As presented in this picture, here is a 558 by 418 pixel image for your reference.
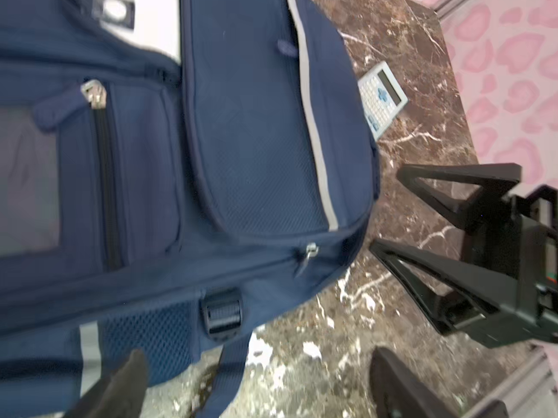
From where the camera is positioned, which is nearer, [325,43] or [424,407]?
[424,407]

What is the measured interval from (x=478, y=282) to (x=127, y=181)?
214 mm

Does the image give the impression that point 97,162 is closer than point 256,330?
Yes

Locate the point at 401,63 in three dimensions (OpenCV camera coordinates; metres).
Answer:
(0.229, -0.258, 0.554)

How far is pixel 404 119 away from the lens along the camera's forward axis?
1.710ft

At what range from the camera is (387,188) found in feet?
1.504

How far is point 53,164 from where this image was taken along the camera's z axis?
145mm

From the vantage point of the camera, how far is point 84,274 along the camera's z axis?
0.143 meters

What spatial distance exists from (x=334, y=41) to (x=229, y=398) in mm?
335

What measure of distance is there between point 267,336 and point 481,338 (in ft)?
0.590

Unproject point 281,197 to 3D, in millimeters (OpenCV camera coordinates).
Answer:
(1, -8, 206)

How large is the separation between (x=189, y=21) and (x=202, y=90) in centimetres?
5.1

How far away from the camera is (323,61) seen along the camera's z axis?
27.1 centimetres

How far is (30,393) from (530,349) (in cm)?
78.2

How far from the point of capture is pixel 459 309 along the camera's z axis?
205mm

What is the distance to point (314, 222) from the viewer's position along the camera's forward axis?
0.215 m

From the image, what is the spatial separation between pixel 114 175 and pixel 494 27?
0.828 metres

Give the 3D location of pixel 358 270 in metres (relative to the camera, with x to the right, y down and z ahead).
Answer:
(0.102, 0.075, 0.388)

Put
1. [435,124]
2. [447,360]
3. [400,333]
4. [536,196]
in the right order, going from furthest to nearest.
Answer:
[435,124] > [447,360] > [400,333] > [536,196]

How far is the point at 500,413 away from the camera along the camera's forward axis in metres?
0.491

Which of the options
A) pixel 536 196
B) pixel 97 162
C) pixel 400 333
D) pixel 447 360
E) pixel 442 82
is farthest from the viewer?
pixel 442 82

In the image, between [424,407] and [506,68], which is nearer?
[424,407]

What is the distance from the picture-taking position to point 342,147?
0.831 feet
